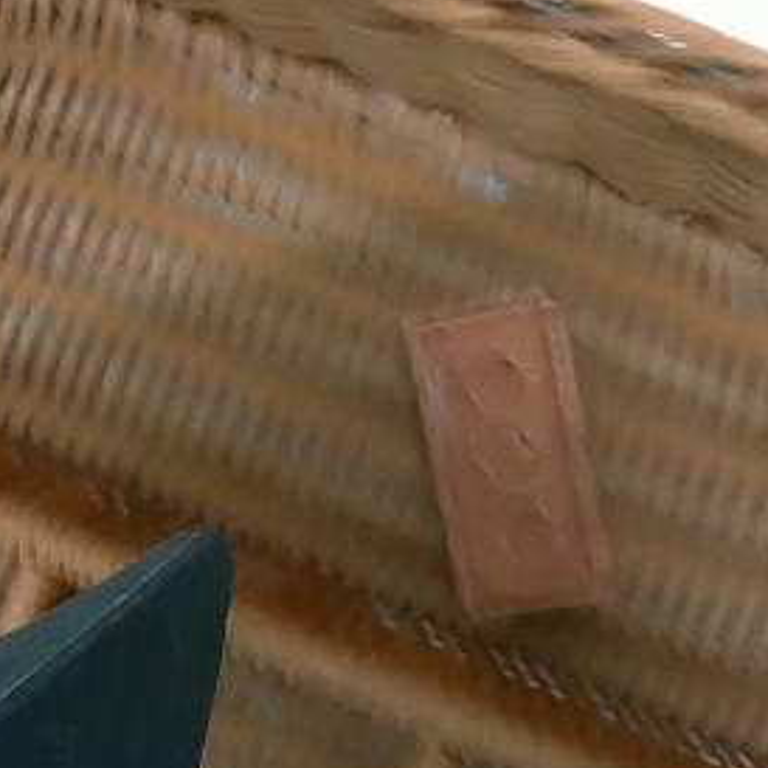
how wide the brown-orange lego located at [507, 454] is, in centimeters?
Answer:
3.3
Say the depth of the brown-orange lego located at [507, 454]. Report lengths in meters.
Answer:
0.239
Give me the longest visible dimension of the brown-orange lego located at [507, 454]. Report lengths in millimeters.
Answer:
67
